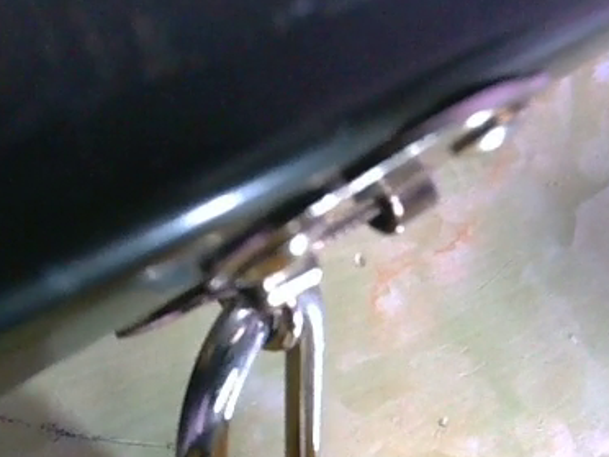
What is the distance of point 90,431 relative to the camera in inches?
3.74

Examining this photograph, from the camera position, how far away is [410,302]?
0.425 feet

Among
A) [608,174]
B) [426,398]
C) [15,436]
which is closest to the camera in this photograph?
[15,436]

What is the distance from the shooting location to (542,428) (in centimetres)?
13.6

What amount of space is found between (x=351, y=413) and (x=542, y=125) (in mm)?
89

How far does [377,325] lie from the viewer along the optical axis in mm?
124

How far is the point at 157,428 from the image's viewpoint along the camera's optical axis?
100mm

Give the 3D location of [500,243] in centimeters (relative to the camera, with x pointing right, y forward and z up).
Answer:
(4.3, 14.5, -0.4)

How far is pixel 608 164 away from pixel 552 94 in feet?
0.08

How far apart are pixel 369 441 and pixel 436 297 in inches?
1.32

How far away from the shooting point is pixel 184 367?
4.12 inches

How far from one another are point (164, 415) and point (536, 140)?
0.361 ft

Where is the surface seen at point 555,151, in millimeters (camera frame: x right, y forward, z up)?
(61, 162, 18)

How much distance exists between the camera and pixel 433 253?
0.14 meters

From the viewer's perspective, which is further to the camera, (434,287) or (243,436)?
(434,287)

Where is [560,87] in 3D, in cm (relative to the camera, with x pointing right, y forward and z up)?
(6.4, 16.9, 3.5)

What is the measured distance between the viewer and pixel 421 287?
132 millimetres

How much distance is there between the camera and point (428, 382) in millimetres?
126

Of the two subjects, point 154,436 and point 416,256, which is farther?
point 416,256

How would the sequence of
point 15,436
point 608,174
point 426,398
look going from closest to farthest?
point 15,436, point 426,398, point 608,174

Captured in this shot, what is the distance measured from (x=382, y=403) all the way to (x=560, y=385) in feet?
0.15
